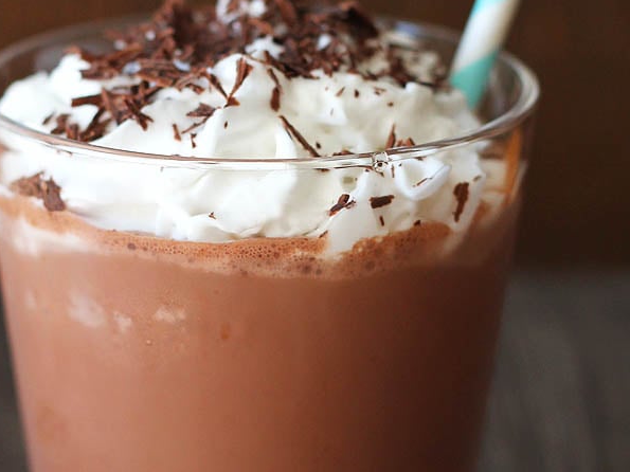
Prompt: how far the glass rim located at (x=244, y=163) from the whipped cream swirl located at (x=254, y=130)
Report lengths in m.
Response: 0.012 metres

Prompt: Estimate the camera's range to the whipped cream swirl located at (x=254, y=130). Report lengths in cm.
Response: 27.9 centimetres

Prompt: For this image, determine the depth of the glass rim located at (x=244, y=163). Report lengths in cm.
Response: 26.8 centimetres

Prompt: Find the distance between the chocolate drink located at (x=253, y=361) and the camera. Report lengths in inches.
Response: 11.0 inches

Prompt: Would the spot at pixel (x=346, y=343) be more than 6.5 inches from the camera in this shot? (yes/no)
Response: yes

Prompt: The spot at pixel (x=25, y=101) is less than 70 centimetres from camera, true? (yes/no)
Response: yes

